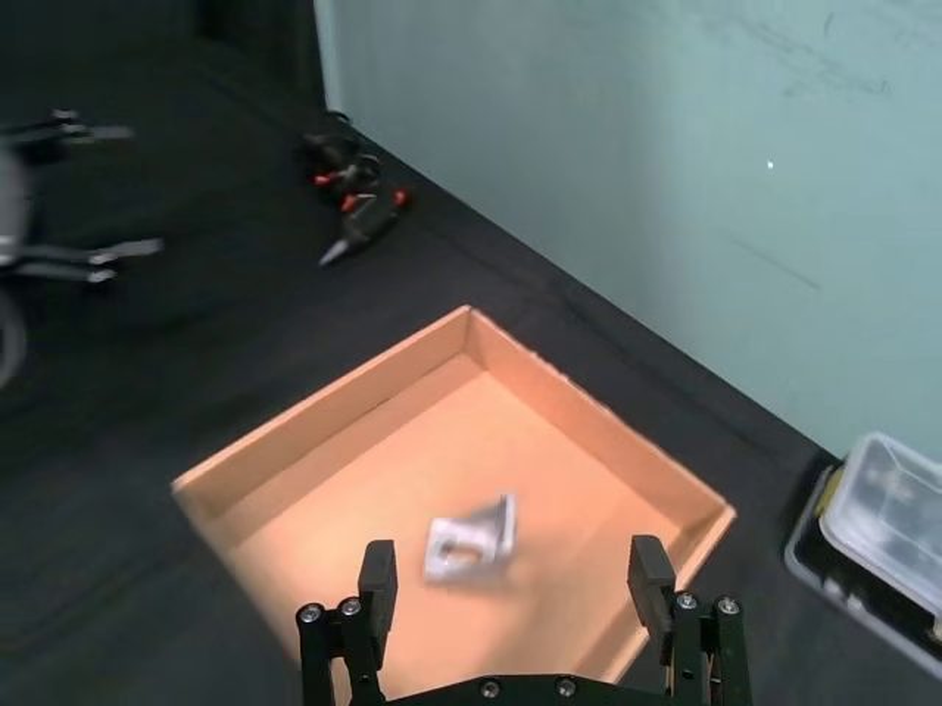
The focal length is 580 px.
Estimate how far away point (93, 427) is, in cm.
32.5
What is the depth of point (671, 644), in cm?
12.7
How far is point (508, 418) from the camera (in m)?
0.370
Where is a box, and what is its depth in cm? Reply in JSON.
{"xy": [457, 419], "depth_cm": 36.4}
